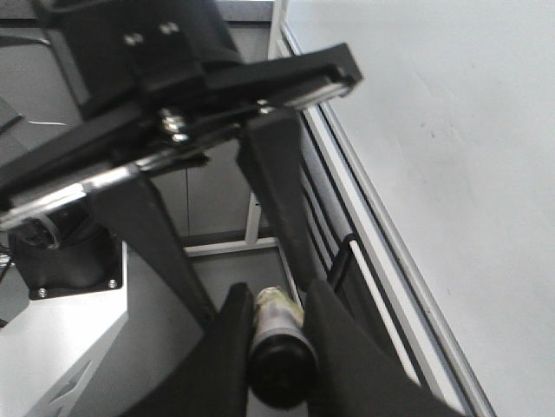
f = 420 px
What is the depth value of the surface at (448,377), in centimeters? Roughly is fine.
41 centimeters

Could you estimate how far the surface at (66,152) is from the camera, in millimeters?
148 millimeters

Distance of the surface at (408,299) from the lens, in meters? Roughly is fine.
0.46 meters

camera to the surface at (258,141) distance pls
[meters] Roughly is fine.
0.16 meters

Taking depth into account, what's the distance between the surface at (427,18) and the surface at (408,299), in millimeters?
281 millimeters

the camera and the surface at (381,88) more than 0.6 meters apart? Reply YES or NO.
NO

